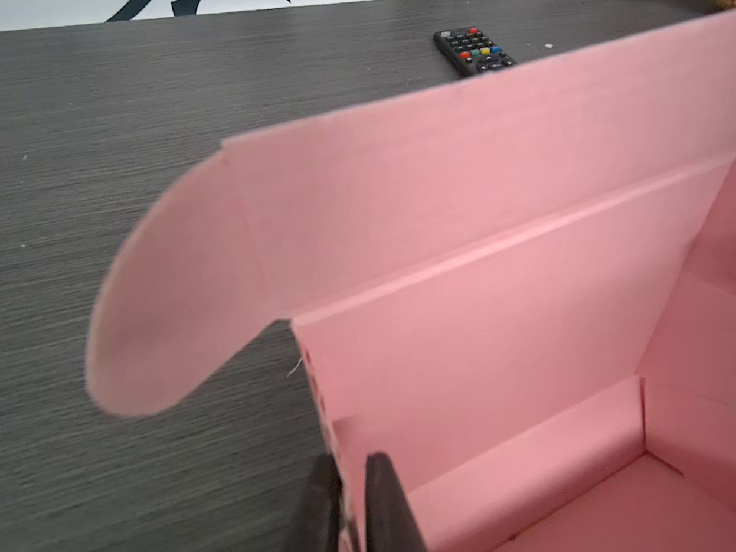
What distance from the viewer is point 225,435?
0.601 ft

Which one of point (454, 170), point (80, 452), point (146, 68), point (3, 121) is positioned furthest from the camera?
point (146, 68)

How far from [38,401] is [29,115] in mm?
215

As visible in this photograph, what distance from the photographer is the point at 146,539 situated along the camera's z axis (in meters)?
0.162

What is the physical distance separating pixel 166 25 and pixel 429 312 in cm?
39.0

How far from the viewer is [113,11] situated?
36.7 cm

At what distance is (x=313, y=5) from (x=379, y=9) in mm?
66

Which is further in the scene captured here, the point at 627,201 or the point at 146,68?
the point at 146,68

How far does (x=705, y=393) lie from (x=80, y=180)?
0.343 m

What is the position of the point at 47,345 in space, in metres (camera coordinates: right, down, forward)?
(-0.164, 0.032, 0.196)

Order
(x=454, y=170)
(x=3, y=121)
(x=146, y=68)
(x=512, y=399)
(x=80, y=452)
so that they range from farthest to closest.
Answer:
(x=146, y=68), (x=3, y=121), (x=80, y=452), (x=512, y=399), (x=454, y=170)

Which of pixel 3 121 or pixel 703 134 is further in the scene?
pixel 3 121

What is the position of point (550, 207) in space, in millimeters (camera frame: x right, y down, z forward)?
(46, -16, 101)

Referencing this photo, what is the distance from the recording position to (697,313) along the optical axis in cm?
14.7

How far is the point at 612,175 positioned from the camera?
10.3cm

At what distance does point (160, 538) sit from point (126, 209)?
174 mm

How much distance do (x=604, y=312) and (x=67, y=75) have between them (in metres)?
0.399

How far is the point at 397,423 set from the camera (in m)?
0.127

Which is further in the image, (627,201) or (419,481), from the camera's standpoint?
(419,481)

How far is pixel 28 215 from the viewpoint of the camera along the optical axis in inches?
9.17

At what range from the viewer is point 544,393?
15.6cm

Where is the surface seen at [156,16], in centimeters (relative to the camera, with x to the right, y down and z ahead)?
(-21.7, -24.9, 38.1)

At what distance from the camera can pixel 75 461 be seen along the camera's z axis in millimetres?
172
